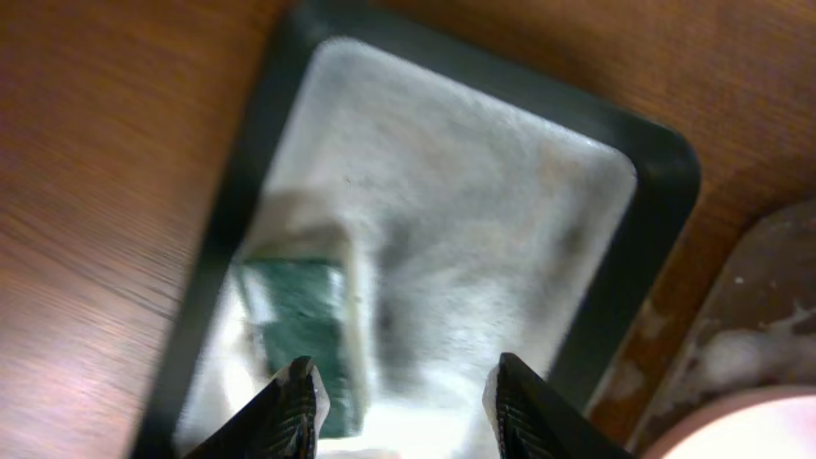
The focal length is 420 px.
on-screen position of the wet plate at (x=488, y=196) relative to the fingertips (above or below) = above
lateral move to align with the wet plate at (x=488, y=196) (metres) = right 0.041
